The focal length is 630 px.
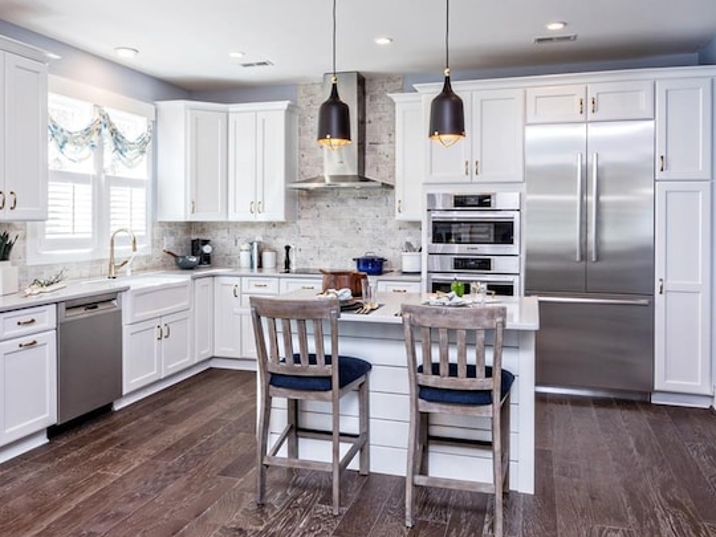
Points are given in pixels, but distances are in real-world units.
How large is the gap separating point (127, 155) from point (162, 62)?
0.84m

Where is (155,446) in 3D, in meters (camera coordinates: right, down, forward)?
(-1.23, 1.08, 3.78)

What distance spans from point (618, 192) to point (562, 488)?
2.45 m

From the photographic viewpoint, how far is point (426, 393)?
112 inches

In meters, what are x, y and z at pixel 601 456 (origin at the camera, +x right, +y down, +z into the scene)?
(1.40, 1.09, 3.70)

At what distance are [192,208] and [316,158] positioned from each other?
1.29 m

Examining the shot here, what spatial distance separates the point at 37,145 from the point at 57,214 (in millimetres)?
865

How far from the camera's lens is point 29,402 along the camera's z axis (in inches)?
141

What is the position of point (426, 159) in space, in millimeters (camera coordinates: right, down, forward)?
(556, -889, 5185)

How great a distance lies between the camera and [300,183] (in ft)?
18.8

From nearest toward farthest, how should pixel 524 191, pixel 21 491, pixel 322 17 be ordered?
pixel 21 491, pixel 322 17, pixel 524 191

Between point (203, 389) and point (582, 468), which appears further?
point (203, 389)

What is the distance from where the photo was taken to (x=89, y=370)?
4088mm

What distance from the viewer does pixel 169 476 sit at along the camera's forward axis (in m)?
3.33

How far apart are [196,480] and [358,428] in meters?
0.89

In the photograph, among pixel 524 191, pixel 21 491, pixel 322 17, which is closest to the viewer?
pixel 21 491

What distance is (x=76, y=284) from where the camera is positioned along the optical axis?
4.50 meters

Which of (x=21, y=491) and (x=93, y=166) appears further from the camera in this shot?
(x=93, y=166)

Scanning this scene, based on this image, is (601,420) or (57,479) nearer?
(57,479)

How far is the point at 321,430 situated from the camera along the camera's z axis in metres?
3.49

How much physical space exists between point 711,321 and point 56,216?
4877 mm

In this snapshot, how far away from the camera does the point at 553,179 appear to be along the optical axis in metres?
4.90

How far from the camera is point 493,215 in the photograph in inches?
198
